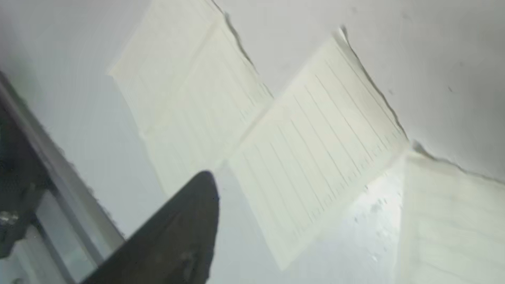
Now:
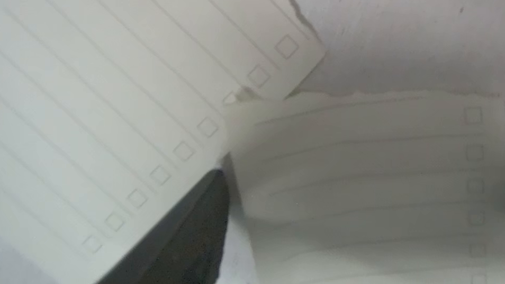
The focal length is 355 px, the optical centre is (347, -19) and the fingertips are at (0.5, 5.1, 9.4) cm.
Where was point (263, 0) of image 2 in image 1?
[383, 114]
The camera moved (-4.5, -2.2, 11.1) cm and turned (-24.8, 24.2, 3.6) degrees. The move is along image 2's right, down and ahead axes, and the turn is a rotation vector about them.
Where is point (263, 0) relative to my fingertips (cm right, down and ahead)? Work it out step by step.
Match in image 1: (383, 114)
Lens distortion: small, but non-square pixels can throw off triangulation
Depth ≈ 8.4 cm
Right of the camera = (x - centre x) × depth / focal length = (263 - 347) × 8.4 / 355 = -2.0 cm
Down from the camera = (y - centre y) × depth / focal length = (0 - (-19)) × 8.4 / 355 = 0.4 cm
Offset = (right, down, depth) - fingertips = (-2.0, 0.4, 8.4) - (0.5, 5.1, 9.4) = (-2.5, -4.7, -1.0) cm
Between the fingers? no
